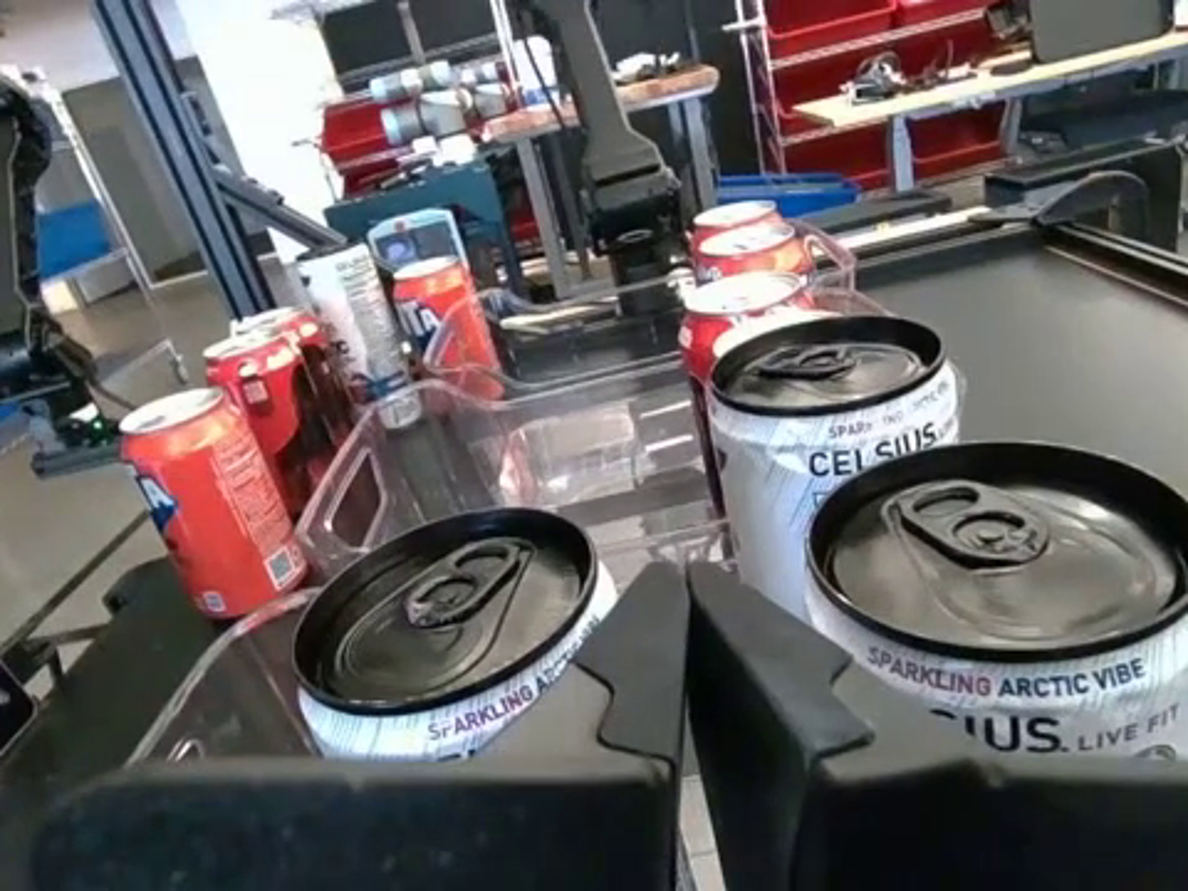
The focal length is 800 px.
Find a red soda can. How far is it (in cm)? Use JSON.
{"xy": [738, 214], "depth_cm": 49.6}
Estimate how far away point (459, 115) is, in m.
3.229
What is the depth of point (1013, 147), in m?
3.272
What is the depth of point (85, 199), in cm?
430.5
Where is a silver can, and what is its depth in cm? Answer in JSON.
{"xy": [837, 394], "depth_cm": 17.2}
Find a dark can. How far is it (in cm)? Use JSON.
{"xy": [1013, 577], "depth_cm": 11.1}
